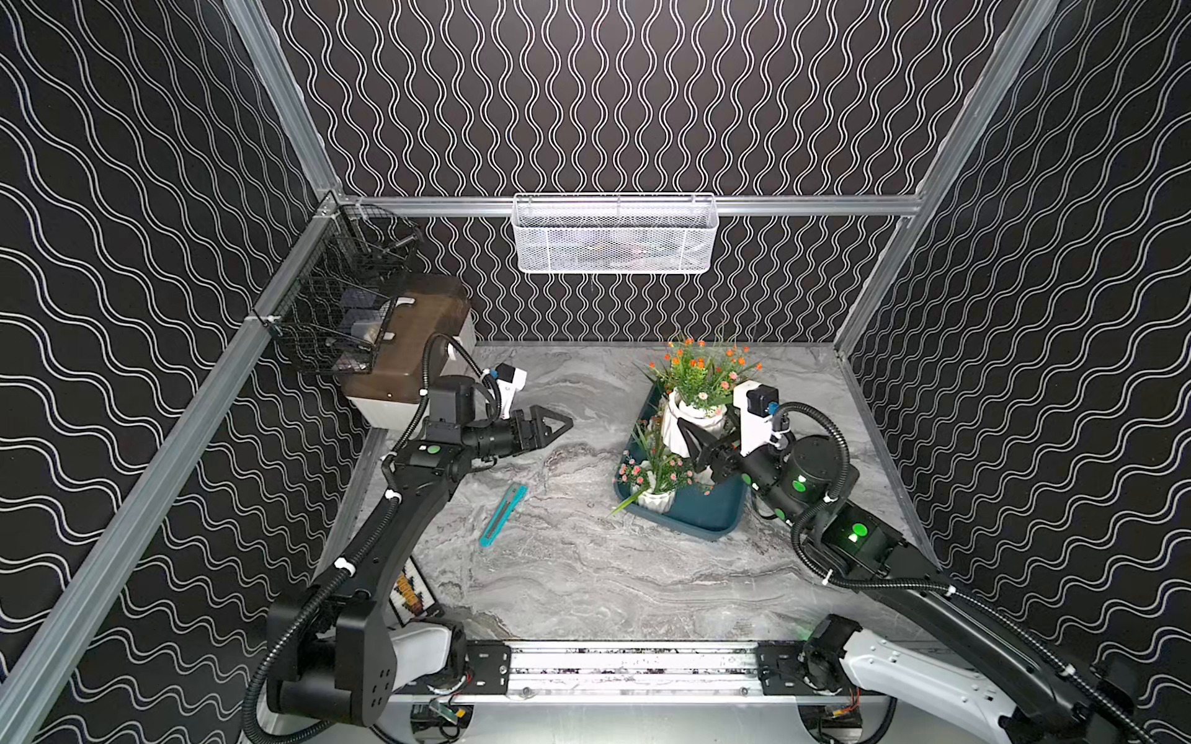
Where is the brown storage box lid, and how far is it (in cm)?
(407, 363), 92.6 cm
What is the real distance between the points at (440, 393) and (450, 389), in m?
0.014
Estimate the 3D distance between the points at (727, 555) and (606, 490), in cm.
26.6
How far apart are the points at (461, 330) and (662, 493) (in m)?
0.586
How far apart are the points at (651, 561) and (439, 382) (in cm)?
51.5
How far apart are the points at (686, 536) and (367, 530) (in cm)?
60.0
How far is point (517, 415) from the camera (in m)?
0.693
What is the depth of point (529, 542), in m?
0.896
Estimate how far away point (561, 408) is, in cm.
109.7
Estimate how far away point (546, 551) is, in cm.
88.5
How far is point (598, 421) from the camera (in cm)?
107.3
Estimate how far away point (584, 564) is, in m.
0.870
